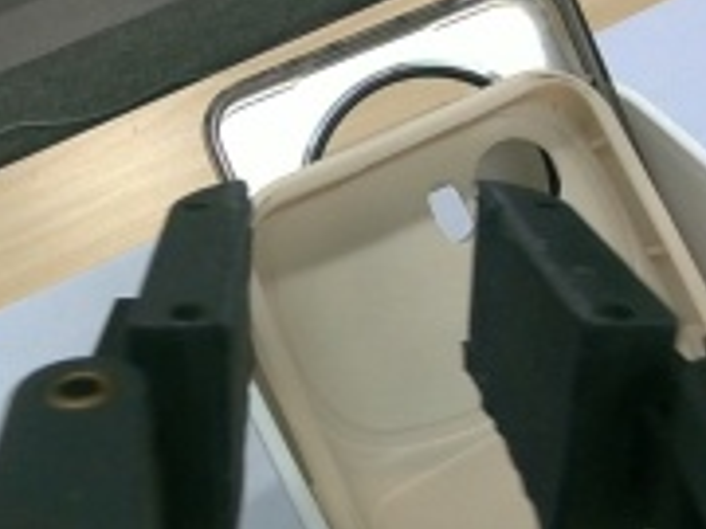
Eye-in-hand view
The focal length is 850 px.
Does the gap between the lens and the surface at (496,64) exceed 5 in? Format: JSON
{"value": true}
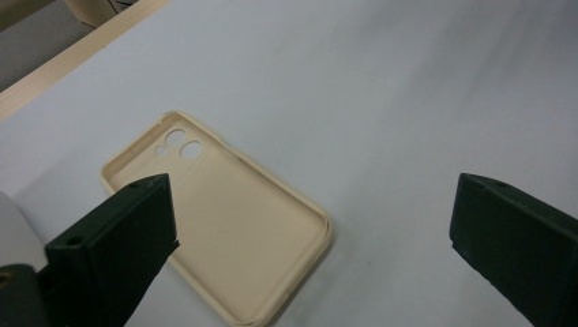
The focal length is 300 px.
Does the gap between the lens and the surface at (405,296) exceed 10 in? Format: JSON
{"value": false}
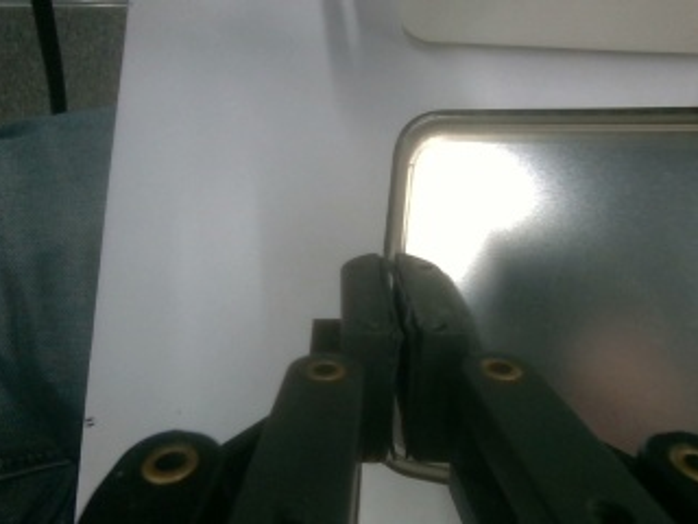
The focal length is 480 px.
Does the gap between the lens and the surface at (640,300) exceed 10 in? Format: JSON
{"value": false}
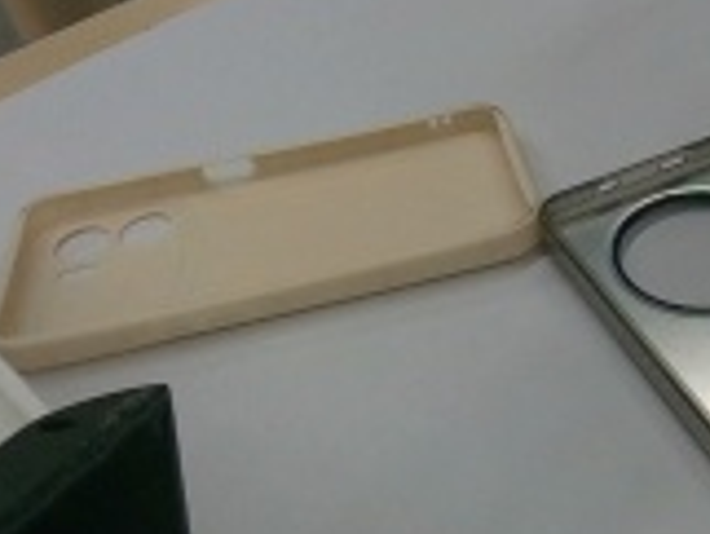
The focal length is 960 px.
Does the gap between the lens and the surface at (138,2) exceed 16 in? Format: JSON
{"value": true}
